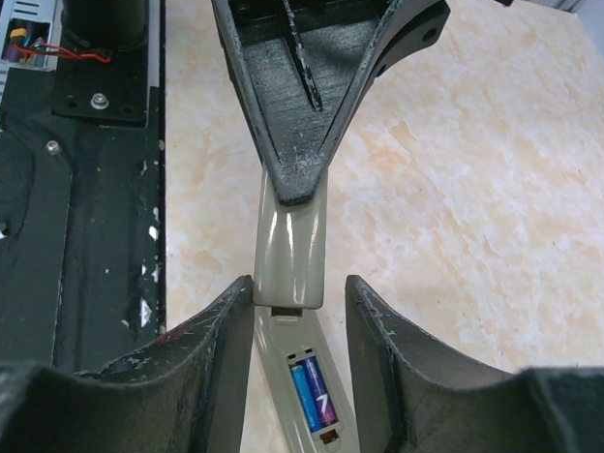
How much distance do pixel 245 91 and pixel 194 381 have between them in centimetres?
10.7

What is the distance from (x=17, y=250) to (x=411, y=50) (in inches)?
10.59

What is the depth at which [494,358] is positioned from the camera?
35.5cm

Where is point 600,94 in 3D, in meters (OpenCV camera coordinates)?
(0.464, -0.206, 0.634)

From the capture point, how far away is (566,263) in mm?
438

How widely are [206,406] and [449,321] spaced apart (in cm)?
32.3

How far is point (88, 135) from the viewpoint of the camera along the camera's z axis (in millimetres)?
333

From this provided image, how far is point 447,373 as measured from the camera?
70mm

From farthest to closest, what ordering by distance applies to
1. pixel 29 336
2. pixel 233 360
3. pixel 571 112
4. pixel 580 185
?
1. pixel 571 112
2. pixel 580 185
3. pixel 29 336
4. pixel 233 360

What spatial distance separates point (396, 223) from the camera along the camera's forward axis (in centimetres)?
39.1

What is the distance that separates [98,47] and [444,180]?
351 mm

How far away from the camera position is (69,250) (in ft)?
0.950

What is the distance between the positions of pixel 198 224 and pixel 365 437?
10.09 inches

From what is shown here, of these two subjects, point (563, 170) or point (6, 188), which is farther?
point (563, 170)

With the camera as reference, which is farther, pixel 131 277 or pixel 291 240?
pixel 131 277

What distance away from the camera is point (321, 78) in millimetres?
152

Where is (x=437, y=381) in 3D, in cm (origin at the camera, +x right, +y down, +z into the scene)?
(2.1, 2.4, 6.3)

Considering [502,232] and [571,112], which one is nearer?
[502,232]

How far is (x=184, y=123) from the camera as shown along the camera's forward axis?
0.371 m

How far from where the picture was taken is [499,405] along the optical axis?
0.128ft

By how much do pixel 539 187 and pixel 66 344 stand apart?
49.4 cm

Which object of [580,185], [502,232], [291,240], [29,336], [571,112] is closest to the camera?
[291,240]

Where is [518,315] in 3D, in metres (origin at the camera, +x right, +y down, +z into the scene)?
(0.203, 0.083, 0.385)
